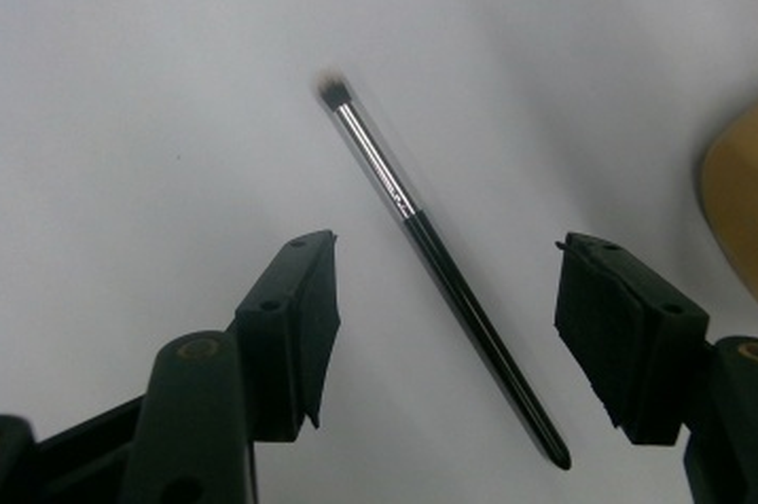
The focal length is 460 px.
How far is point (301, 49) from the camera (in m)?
0.144
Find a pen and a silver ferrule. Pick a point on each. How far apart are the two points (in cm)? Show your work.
Pen: pixel (331, 87), depth ≈ 14.5 cm
Silver ferrule: pixel (382, 170), depth ≈ 14.9 cm
Difference across the image ≈ 3.0 cm
Depth difference = 14.9 - 14.5 = 0.4 cm
Total distance = √(difference across the image² + depth difference²) = √(3.0² + 0.4²) = 3.0 cm
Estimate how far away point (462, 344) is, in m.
0.157
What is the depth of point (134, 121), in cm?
14.7
